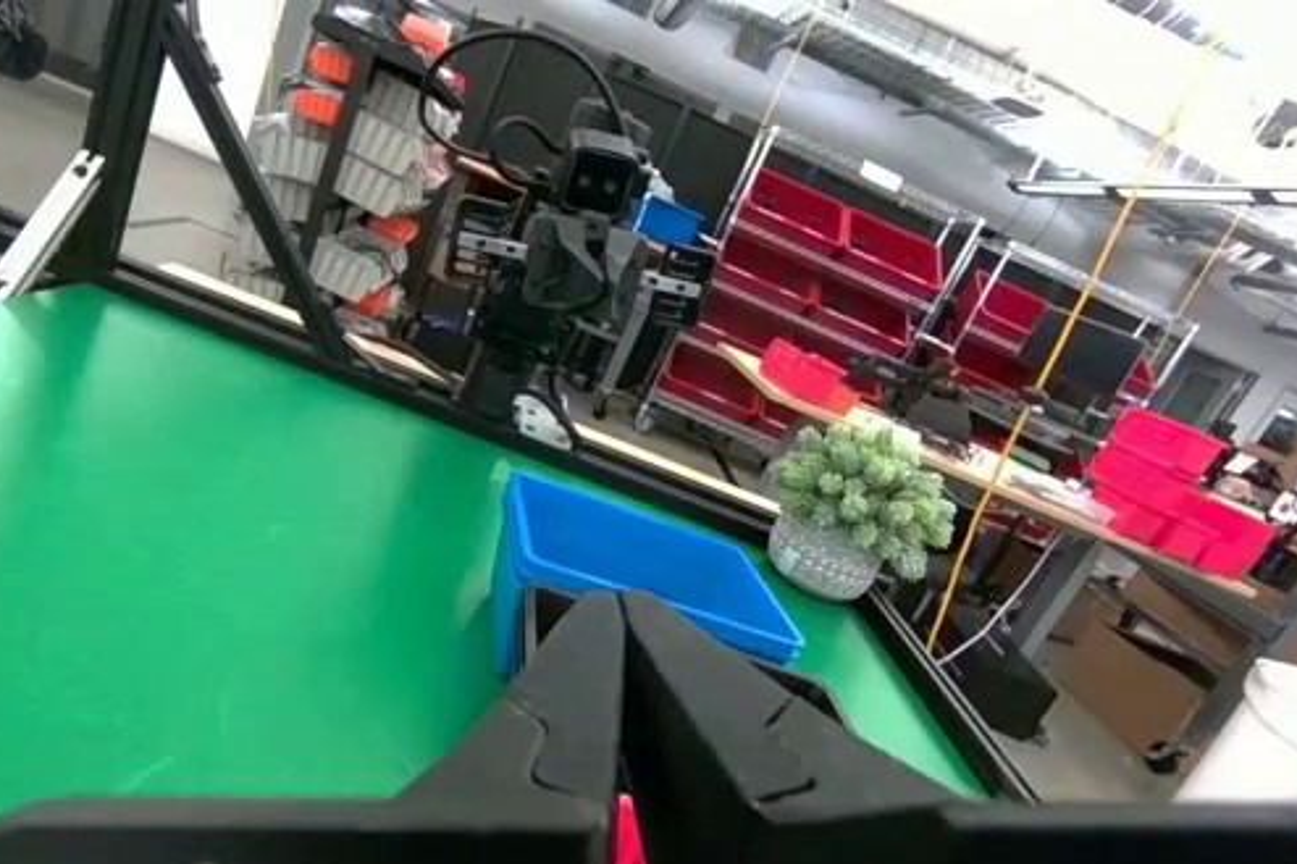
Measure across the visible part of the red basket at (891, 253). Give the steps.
Physical size ≈ 50.9 cm
Edge pixels: (849, 238), (942, 275)
Size in the image = √((942 − 849)² + (275 − 238)²) = 100 px
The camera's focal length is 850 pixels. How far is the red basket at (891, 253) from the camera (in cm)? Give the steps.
Depth = focal length × physical size / size in the image = 850 × 50.9 / 100 = 432.6 cm
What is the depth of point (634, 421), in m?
4.66
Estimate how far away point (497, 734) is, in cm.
6.7
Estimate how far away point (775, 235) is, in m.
4.20
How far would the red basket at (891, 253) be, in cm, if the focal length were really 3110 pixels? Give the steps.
Depth = focal length × physical size / size in the image = 3110 × 50.9 / 100 = 1583.0 cm
